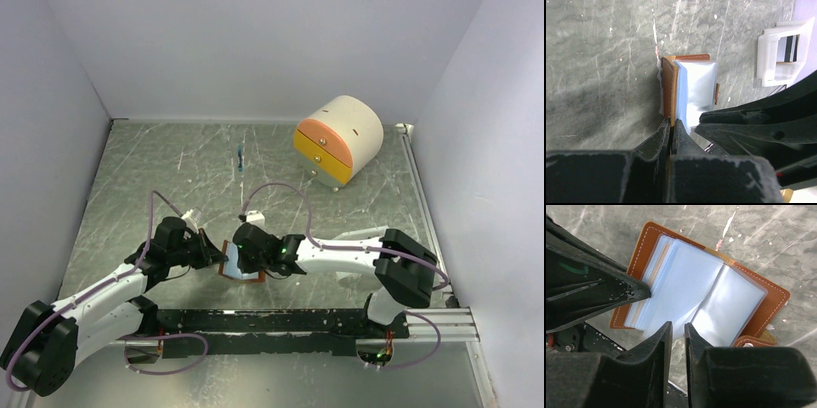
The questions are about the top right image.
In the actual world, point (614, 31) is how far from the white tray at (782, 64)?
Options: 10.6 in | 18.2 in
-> 18.2 in
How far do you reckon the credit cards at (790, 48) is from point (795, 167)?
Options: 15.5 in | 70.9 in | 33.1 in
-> 15.5 in
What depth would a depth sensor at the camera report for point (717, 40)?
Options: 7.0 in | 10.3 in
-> 10.3 in
